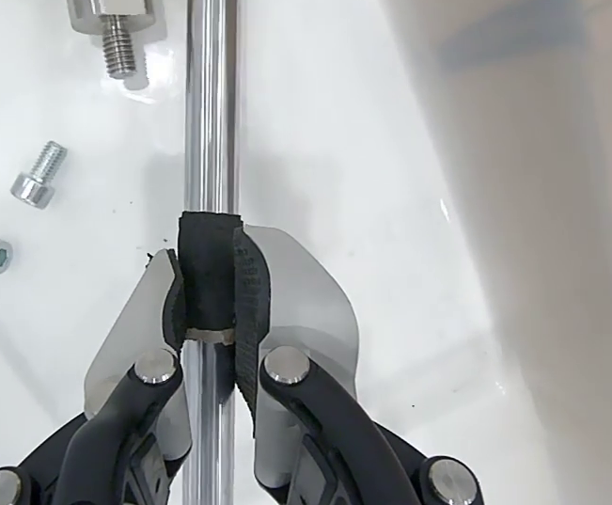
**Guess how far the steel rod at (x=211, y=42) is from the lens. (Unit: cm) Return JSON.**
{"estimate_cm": 12.3}

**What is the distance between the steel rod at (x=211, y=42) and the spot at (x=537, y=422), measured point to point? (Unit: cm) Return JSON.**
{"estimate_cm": 19.9}

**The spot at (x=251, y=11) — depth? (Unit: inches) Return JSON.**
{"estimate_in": 5.7}

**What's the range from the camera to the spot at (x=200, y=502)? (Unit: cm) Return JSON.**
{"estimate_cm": 13.1}

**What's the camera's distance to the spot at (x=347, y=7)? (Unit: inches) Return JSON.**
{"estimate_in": 5.9}

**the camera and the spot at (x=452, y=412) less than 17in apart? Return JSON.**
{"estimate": true}

